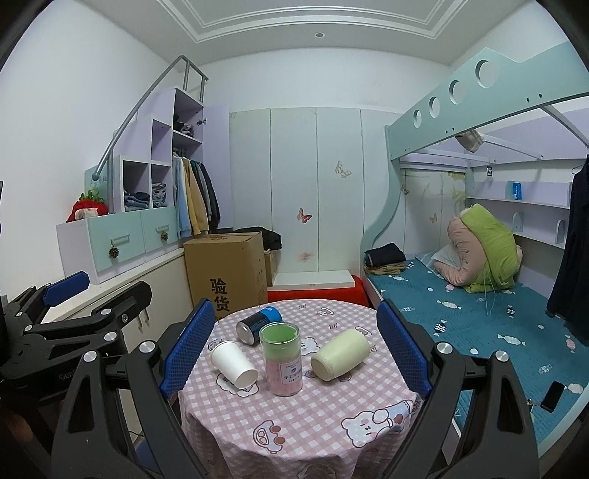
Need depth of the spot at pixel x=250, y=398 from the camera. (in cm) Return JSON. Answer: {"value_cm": 33.9}
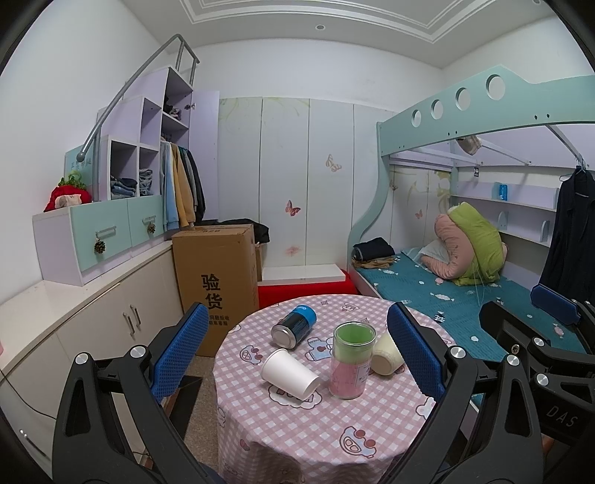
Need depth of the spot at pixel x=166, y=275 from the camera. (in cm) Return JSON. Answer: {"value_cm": 107.2}
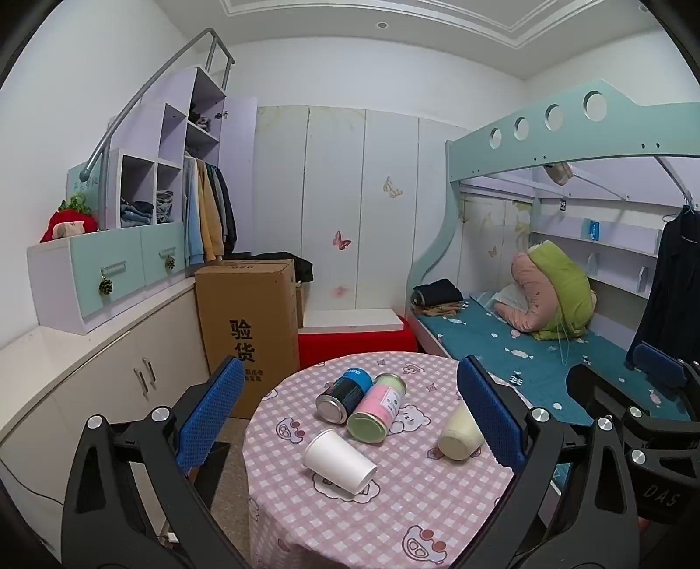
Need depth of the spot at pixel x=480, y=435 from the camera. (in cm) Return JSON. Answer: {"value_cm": 32.2}
